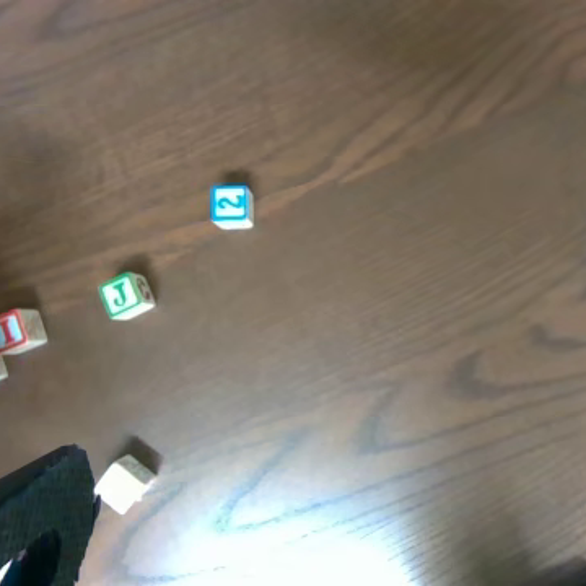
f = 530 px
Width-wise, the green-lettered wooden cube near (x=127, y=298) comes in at 3.8 centimeters.
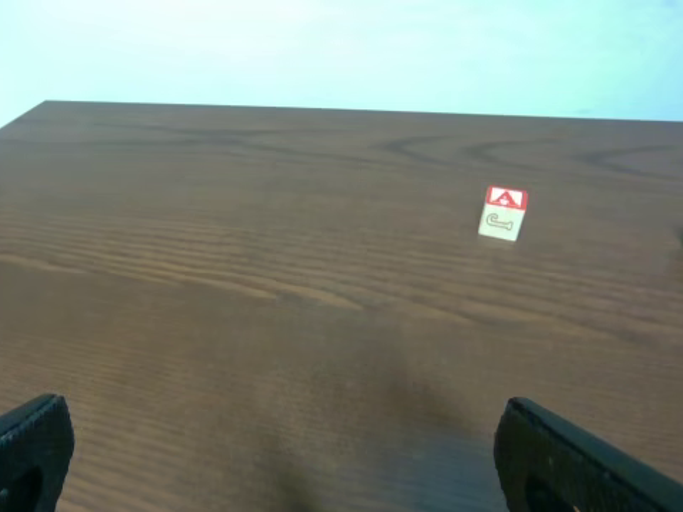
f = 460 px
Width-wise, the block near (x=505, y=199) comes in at 2.9 centimeters.
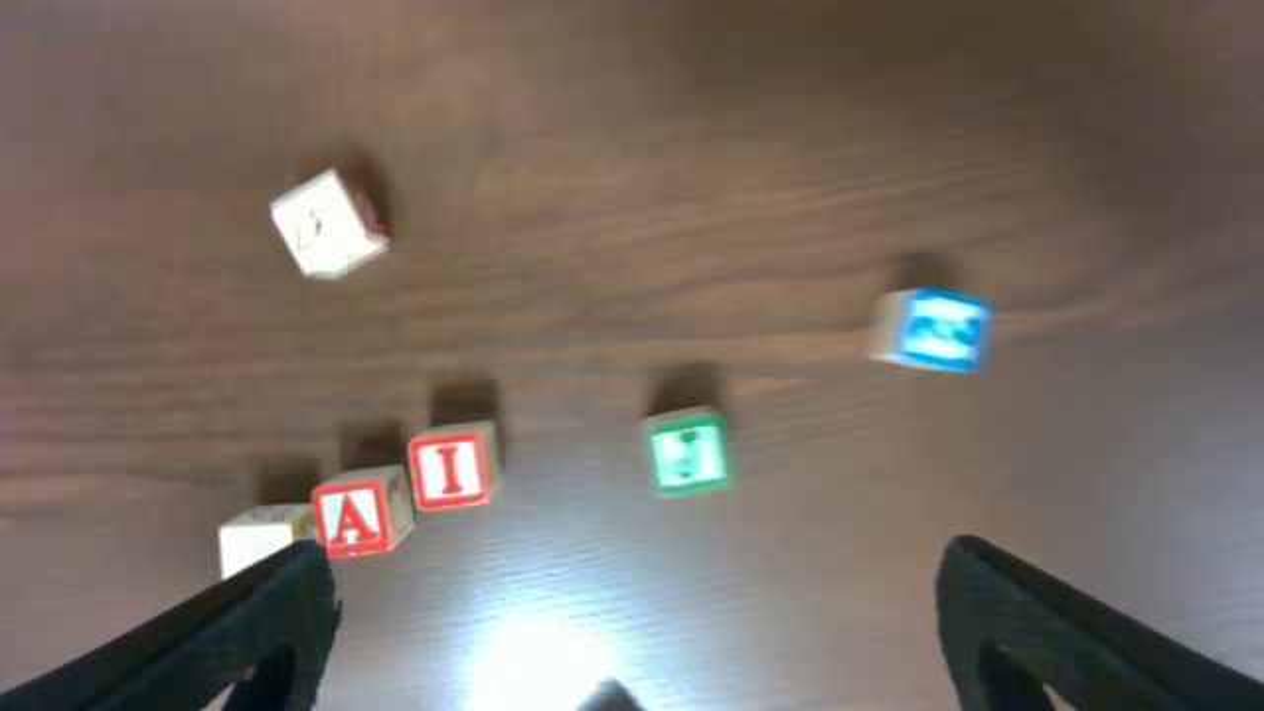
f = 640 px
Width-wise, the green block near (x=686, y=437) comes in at 3.2 centimeters.
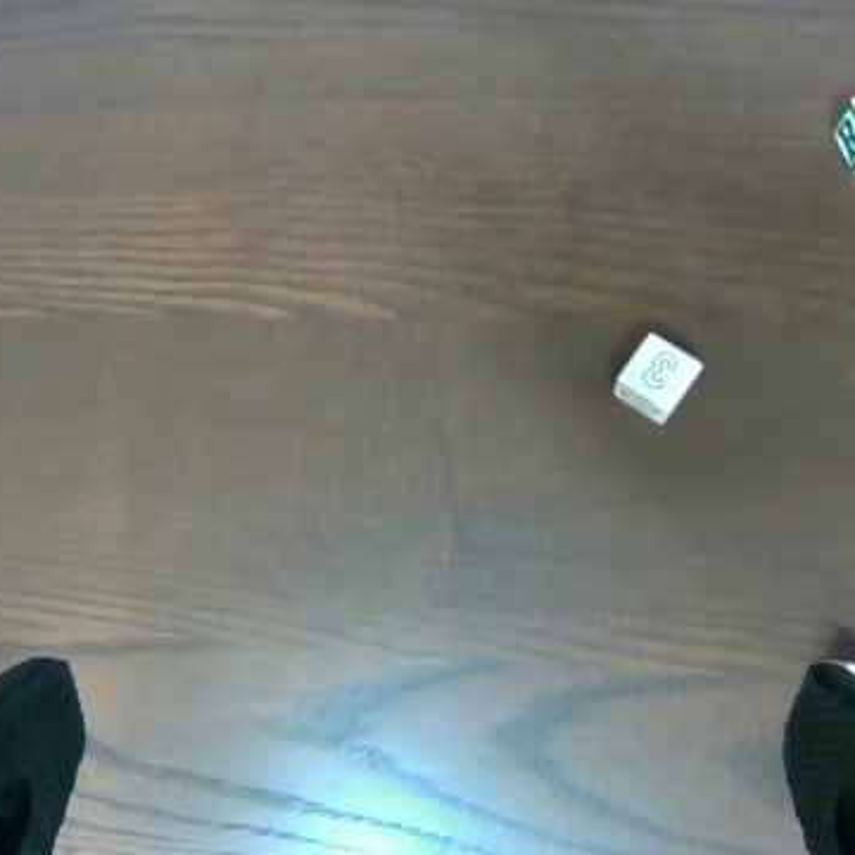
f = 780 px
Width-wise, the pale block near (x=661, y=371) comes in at 2.9 centimeters.
